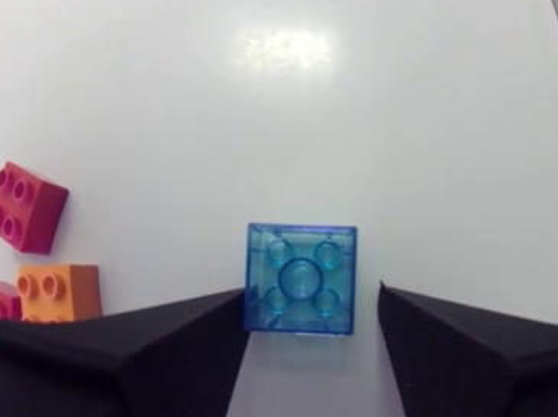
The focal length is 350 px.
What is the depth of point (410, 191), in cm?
12.4
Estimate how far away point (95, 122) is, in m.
0.129
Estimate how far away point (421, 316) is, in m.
0.073
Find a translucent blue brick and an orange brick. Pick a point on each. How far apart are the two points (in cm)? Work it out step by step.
Translucent blue brick: pixel (301, 258), depth ~ 10.0 cm
Orange brick: pixel (57, 287), depth ~ 9.5 cm
Offset across the image ~ 8.8 cm
Depth offset = 10.0 - 9.5 = 0.5 cm
Straight-line distance = sqrt(offset across the image**2 + depth offset**2) = sqrt(8.8**2 + 0.5**2) = 8.8 cm
